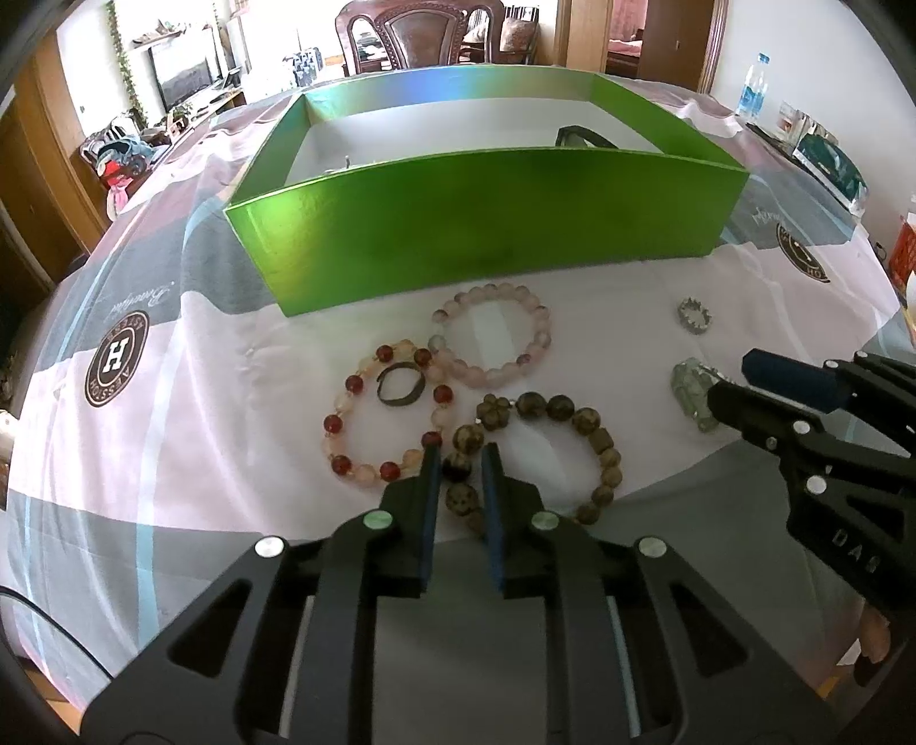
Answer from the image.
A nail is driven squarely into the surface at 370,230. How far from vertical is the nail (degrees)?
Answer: About 89 deg.
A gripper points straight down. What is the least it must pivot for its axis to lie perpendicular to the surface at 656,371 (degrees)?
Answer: About 0 deg.
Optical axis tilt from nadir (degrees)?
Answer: About 30 deg.
